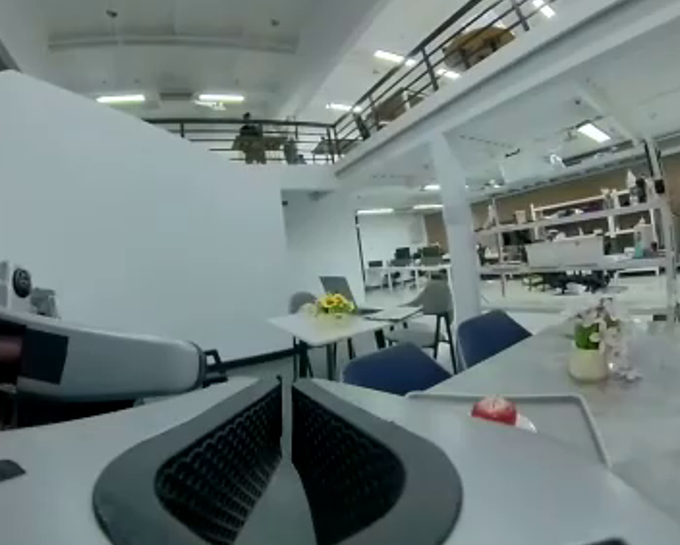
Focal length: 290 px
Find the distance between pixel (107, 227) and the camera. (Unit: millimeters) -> 2117
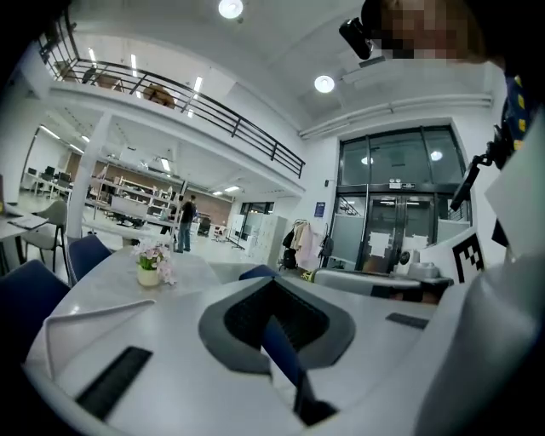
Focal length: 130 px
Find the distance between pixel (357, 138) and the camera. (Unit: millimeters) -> 3388
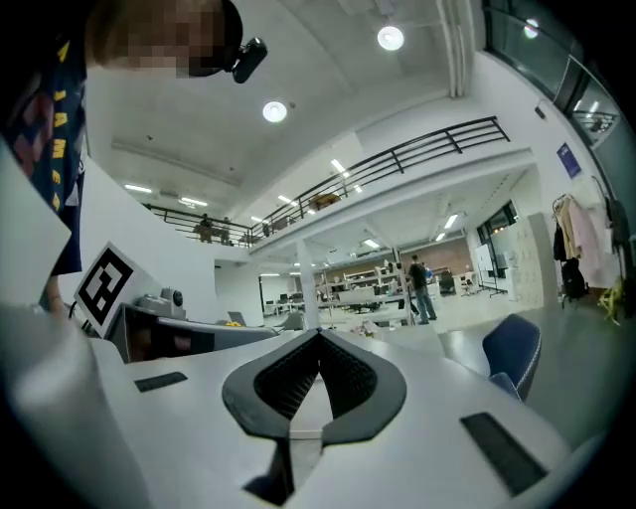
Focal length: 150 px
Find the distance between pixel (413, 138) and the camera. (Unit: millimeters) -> 2456
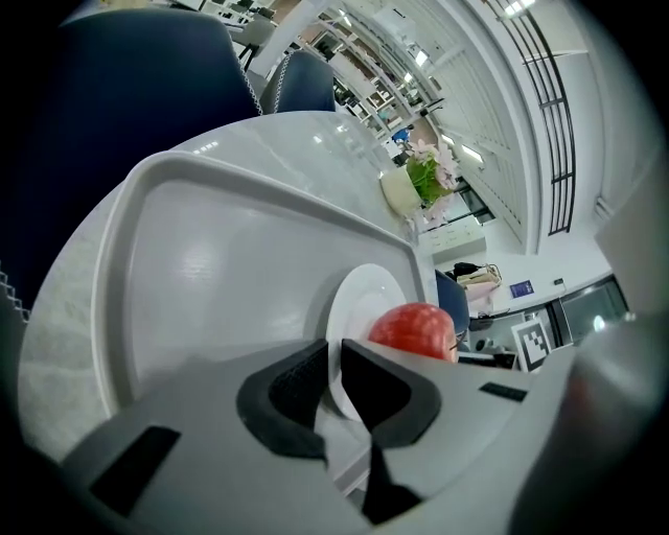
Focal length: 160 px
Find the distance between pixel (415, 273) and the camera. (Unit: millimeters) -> 295
